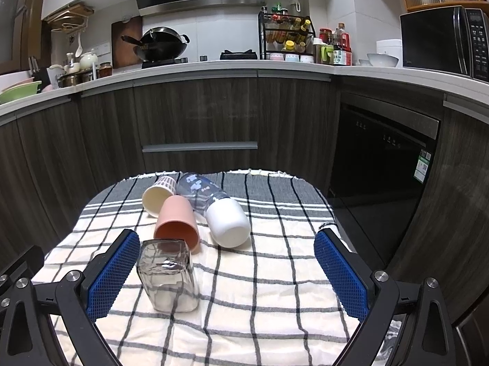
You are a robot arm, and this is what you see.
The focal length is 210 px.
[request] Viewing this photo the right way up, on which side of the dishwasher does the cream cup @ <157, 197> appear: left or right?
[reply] Left
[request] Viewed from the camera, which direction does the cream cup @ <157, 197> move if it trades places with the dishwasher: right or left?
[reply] Right
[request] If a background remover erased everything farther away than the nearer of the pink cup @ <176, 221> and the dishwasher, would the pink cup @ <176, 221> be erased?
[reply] No
